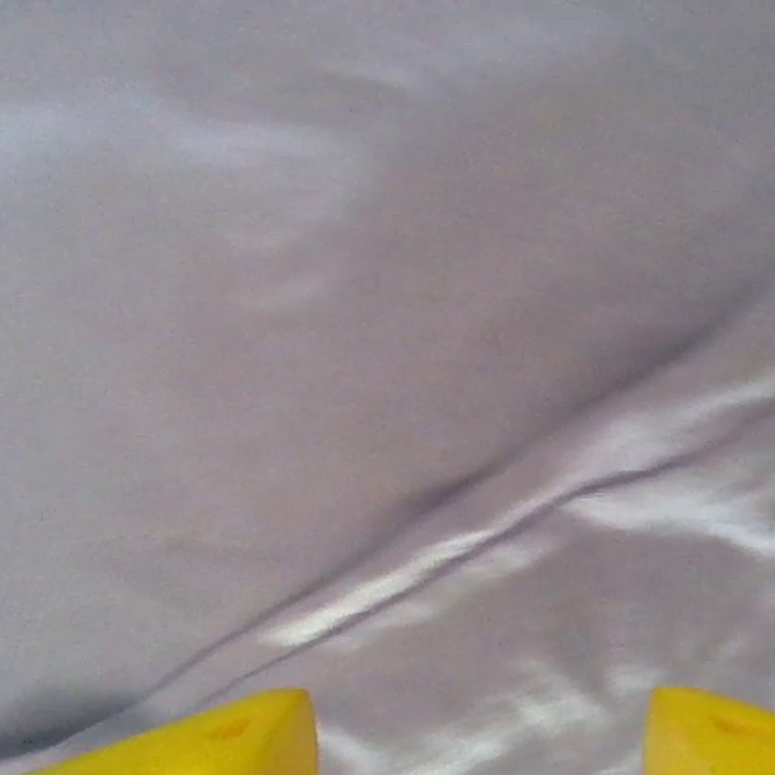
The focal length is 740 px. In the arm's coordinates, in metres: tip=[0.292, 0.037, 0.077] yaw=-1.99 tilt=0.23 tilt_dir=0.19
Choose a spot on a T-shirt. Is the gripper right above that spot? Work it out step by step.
T-shirt: at (493, 533)
Where the gripper would land: (515, 533)
Error right in the image ≈ -0.004 m
Error up in the image ≈ -0.001 m
Image right, in the arm's axes = (cos(yaw), sin(yaw)) = (cos(-1.99), sin(-1.99)) = (-0.407, -0.913)
Image up, in the arm's axes = (-sin(yaw), cos(yaw)) = (0.913, -0.407)
Move = error right · image right + error up · image up = -0.004 · (-0.407, -0.913) + (-0.001) · (0.913, -0.407) = (0.001, 0.004) m
Target = tip + move = (0.292, 0.037) + (0.001, 0.004) = (0.293, 0.041) m
Length of the move = √(0.001² + 0.004²) = 0.004 m
Lined up (within 0.02 m)? 0.004 < 0.02, so yes
